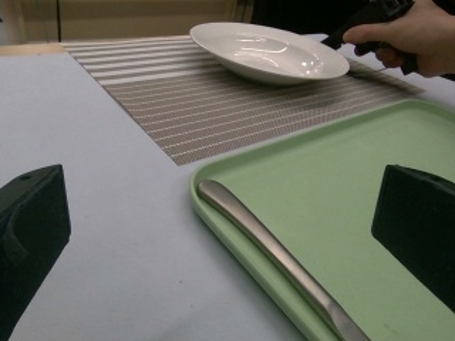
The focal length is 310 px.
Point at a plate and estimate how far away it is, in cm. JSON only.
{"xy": [279, 58], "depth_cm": 46.5}
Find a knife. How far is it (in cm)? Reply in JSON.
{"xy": [218, 195], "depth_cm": 20.5}
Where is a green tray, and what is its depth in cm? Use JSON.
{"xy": [306, 179], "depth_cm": 24.3}
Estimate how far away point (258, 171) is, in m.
0.243
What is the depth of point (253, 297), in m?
0.161
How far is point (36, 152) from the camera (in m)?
0.230
